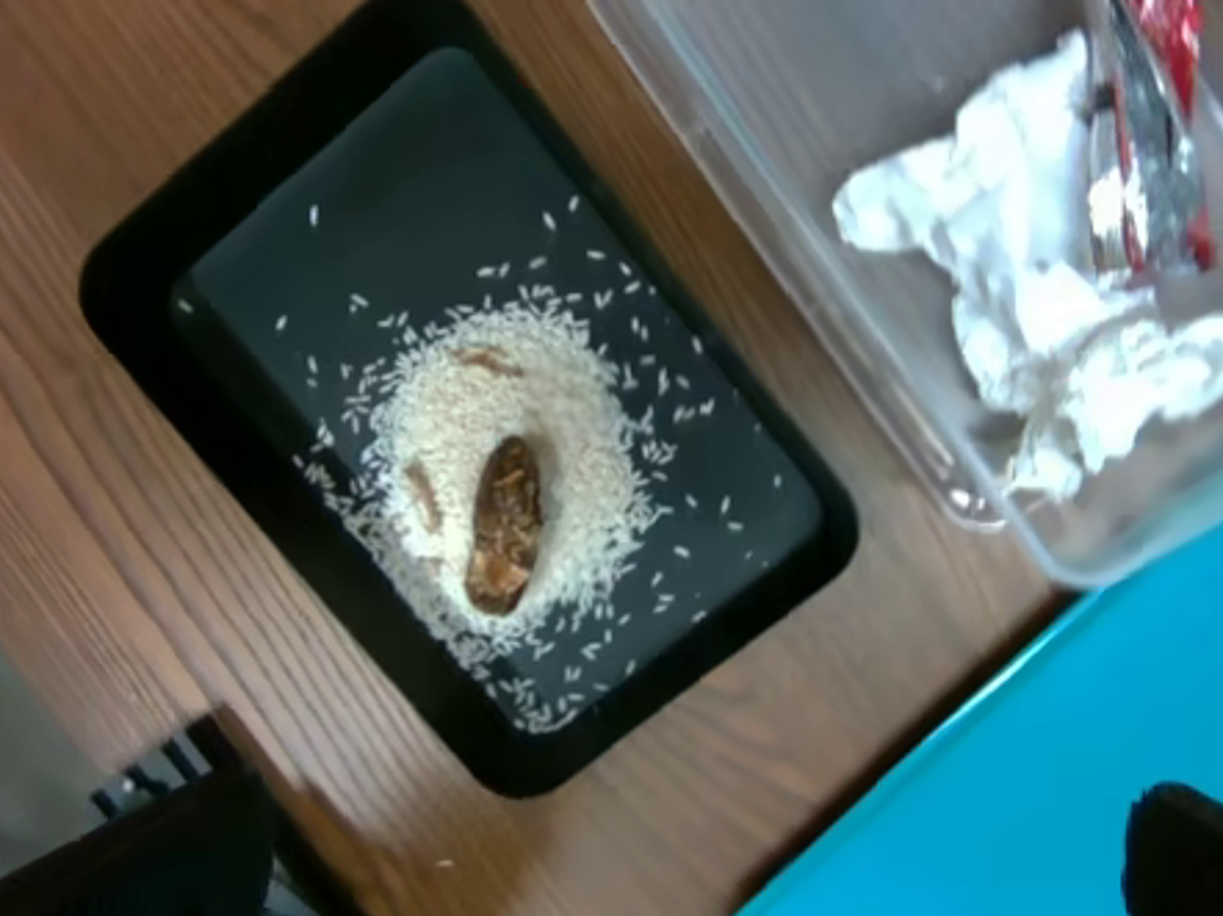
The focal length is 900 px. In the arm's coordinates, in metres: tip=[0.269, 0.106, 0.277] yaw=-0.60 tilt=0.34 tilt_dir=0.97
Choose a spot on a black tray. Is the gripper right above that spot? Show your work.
Black tray: pixel (397, 178)
Where the gripper would land: (699, 500)
Gap right in the image ≈ -0.122 m
Gap up in the image ≈ 0.129 m
Image right, in the arm's axes = (cos(yaw), sin(yaw)) = (cos(-0.60), sin(-0.60)) = (0.825, -0.565)
Image up, in the arm's axes = (-sin(yaw), cos(yaw)) = (0.565, 0.825)
Move = gap right × image right + gap up × image up = -0.122 × (0.825, -0.565) + 0.129 × (0.565, 0.825) = (-0.028, 0.175) m
Target = tip + move = (0.269, 0.106) + (-0.028, 0.175) = (0.241, 0.281) m
Length of the move = √((-0.028)² + 0.175²) = 0.177 m
Lined up (within 0.02 m)? 0.177 ≥ 0.02, so no
